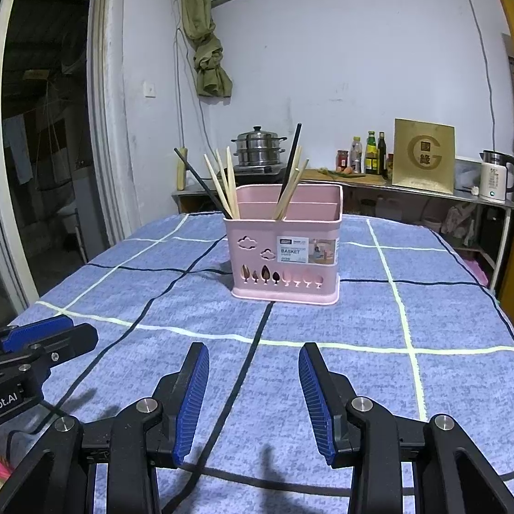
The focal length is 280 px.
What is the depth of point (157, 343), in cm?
30.8
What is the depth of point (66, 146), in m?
2.325
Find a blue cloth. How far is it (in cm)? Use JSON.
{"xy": [410, 343], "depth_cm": 26.9}
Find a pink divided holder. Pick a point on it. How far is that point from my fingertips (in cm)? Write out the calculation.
Where the fingertips would meet: pixel (254, 358), depth ≈ 12.9 cm
Pink divided holder: pixel (277, 277), depth ≈ 36.9 cm
Ahead = object depth − fingertip depth = 36.9 − 12.9 = 24.0 cm
Right of the fingertips ≈ 3.3 cm
Down from the fingertips ≈ -4.0 cm
Straight-line distance = √(ahead² + right² + down²) = √(24.0² + 3.3² + (-4.0)²) = 24.6 cm
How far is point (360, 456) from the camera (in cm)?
5.9
